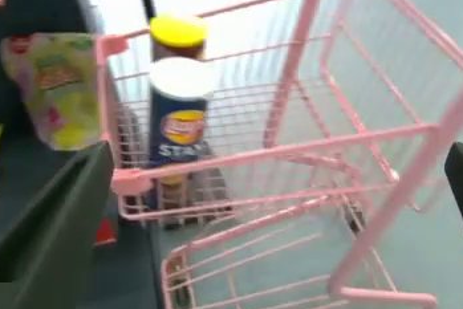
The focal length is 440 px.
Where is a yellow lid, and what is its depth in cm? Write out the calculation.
Pixel: (179, 31)
Edges: (150, 31), (206, 31)
Apparent size = 206 - 150 = 56 px
Physical size ~ 6.6 cm
Distance = focal length * physical size / apparent size = 440 * 6.6 / 56 = 51.9 cm
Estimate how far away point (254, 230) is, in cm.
124.0
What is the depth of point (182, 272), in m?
1.10
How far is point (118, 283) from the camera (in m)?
1.06
